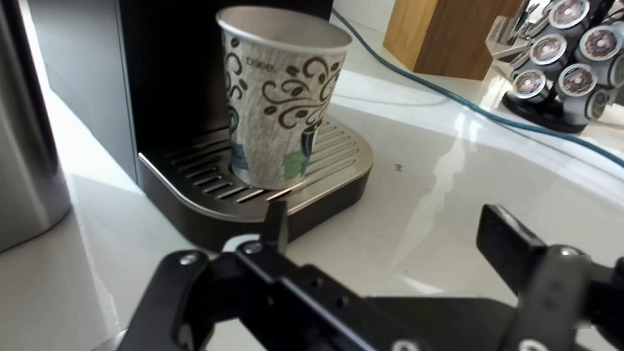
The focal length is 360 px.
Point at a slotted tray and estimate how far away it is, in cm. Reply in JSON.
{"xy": [336, 181], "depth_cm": 30.1}
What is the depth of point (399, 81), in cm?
67.3
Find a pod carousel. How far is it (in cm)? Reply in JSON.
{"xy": [548, 68], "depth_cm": 59.0}
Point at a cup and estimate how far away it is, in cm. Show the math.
Location: (283, 102)
Endpoints: (228, 100), (334, 89)
Span in pixels = sqrt((334 - 228)^2 + (100 - 89)^2) = 107 px
Physical span ≈ 7.0 cm
Depth = focal length * physical span / span in pixels = 360 * 7.0 / 107 = 23.6 cm
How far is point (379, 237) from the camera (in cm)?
31.3
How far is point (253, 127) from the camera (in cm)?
23.6
